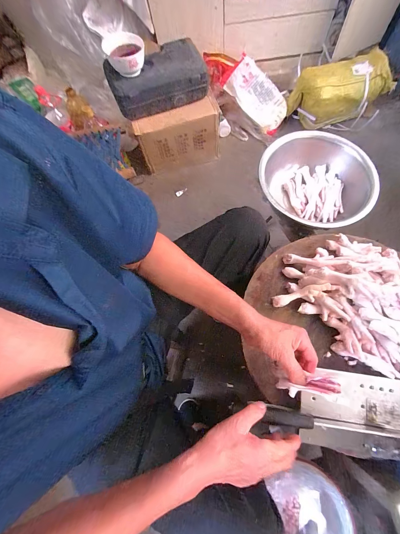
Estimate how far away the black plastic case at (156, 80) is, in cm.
80.6
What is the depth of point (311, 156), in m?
0.589
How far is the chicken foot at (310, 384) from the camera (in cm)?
34.0
